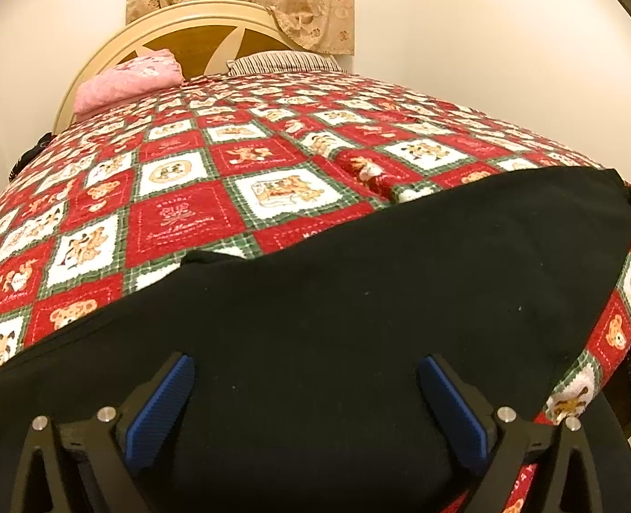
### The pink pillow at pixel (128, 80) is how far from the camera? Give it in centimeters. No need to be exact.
83 centimeters

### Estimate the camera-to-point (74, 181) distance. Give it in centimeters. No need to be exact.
27 centimeters

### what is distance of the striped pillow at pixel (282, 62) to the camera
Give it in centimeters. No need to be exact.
114 centimeters

